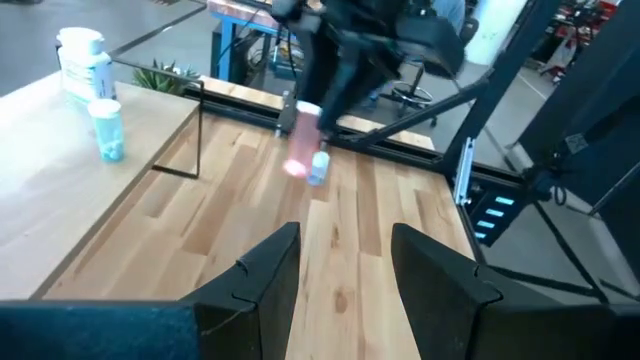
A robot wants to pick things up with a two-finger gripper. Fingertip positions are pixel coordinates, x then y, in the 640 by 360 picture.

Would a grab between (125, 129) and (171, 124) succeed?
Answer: No

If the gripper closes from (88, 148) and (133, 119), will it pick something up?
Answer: Yes

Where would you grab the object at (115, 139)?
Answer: [[81, 134], [135, 130]]

